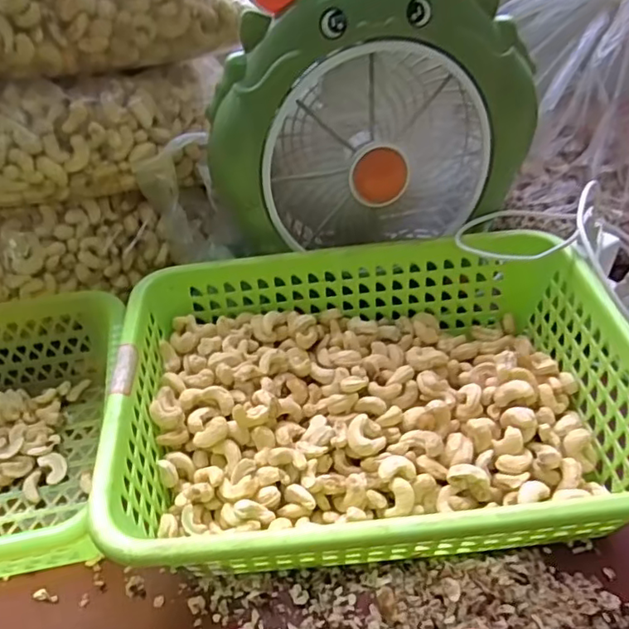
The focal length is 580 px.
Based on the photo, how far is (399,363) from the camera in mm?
468

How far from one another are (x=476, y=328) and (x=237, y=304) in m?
0.209

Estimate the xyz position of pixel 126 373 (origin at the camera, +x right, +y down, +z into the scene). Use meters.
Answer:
(-0.129, 0.041, 0.385)

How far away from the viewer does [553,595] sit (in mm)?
340

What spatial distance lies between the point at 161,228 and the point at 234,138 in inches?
4.90

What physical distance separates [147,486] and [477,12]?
41.3cm

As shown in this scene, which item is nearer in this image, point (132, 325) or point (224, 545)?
point (224, 545)

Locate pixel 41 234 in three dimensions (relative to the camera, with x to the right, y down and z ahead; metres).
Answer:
(-0.237, -0.067, 0.495)

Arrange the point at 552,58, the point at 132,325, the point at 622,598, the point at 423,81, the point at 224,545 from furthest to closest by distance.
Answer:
the point at 552,58 > the point at 423,81 > the point at 132,325 > the point at 622,598 > the point at 224,545

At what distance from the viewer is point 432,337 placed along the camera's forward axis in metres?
0.490

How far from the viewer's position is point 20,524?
15.58 inches

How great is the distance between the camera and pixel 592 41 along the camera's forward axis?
609 millimetres

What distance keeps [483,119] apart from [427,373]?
207 mm

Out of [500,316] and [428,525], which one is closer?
[428,525]

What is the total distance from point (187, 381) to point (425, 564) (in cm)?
21.3

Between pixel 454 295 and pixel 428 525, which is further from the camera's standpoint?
pixel 454 295

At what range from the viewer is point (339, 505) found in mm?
382

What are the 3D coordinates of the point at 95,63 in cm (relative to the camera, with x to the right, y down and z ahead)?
(-17.5, -19.6, 47.2)

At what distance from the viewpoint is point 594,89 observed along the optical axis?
60.4 centimetres

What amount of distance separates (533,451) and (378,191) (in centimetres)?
23.4

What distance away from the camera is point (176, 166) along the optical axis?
52.1cm

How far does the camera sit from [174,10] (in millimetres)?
478

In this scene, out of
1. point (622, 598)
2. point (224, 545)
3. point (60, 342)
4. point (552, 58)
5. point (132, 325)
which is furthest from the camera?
point (552, 58)
